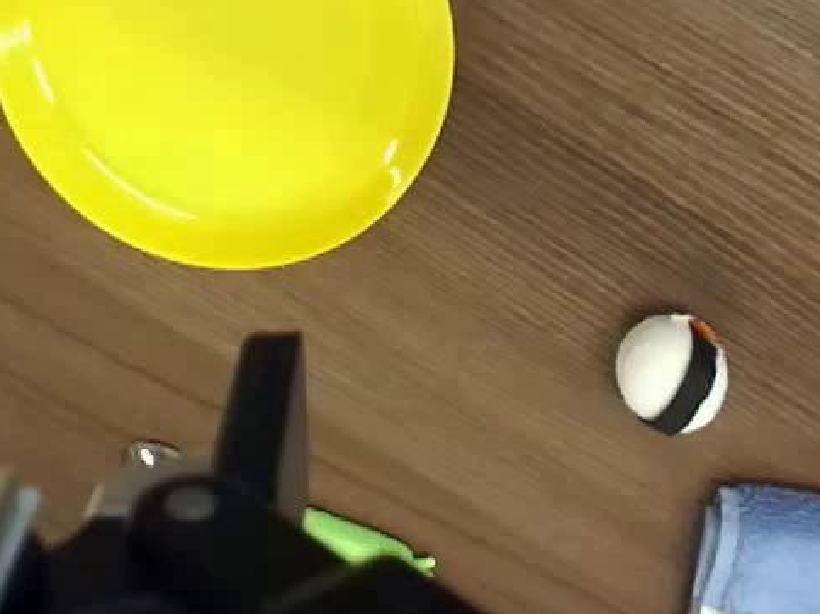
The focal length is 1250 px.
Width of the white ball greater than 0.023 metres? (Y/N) Y
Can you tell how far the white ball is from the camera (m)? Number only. 0.501
